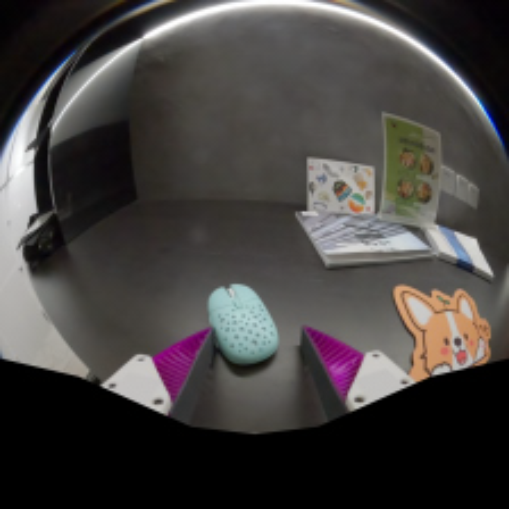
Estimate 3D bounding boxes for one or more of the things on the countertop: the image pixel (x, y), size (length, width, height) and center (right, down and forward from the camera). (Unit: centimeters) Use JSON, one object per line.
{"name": "mint green computer mouse", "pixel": [246, 335], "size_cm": [7.8, 5.0, 4.9], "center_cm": [-1.3, 7.2, 18.0]}

